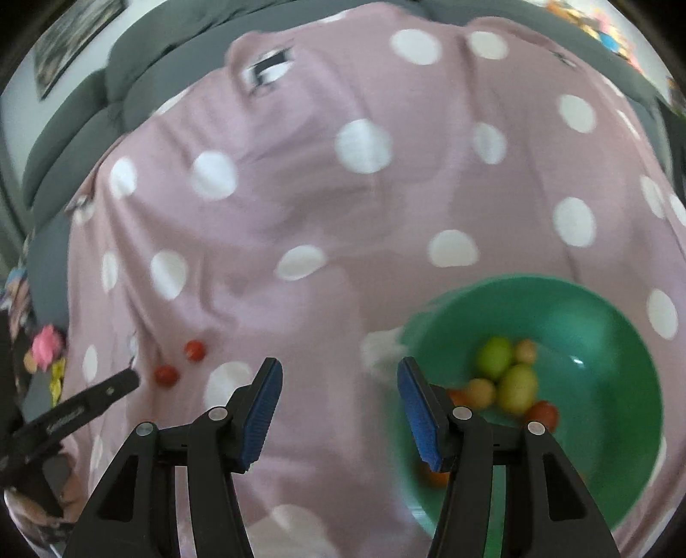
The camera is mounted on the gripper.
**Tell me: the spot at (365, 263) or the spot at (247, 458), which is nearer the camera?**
the spot at (247, 458)

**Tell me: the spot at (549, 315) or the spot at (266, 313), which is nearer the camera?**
the spot at (549, 315)

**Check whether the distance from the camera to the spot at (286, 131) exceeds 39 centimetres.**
no

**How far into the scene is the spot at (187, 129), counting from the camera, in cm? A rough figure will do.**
27 centimetres

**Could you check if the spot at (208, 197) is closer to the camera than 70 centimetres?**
yes

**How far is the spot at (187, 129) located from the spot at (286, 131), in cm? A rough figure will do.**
15 centimetres

